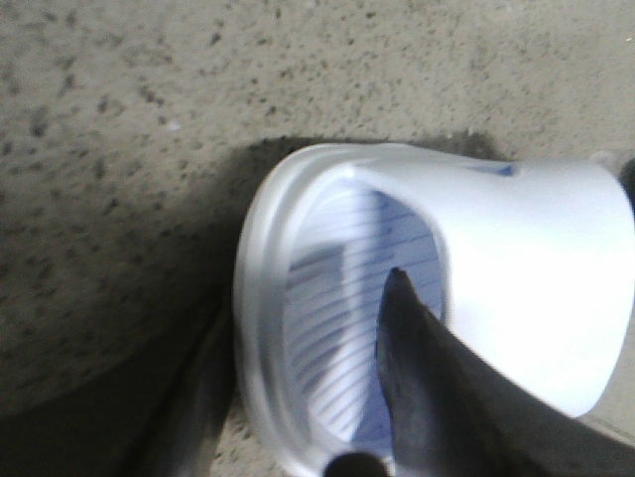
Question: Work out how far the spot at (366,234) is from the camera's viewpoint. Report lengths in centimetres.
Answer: About 13.8 cm.

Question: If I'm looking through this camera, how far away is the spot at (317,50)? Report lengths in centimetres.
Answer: About 14.2 cm.

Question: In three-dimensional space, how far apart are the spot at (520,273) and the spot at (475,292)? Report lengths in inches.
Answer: About 0.6 in.

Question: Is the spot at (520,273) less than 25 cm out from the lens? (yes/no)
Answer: Yes.

